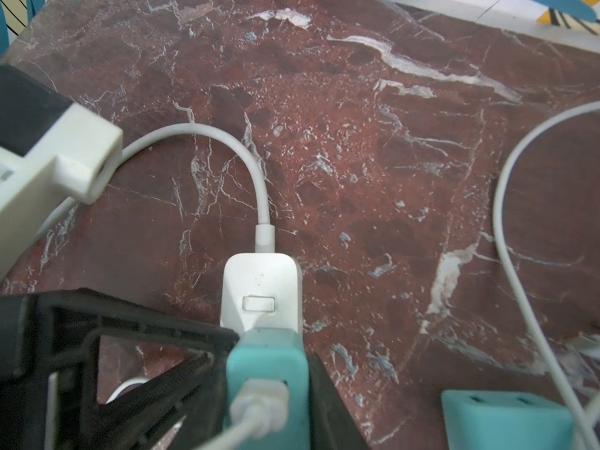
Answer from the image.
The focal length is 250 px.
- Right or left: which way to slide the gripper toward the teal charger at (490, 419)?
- Right.
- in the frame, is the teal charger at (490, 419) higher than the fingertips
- No.
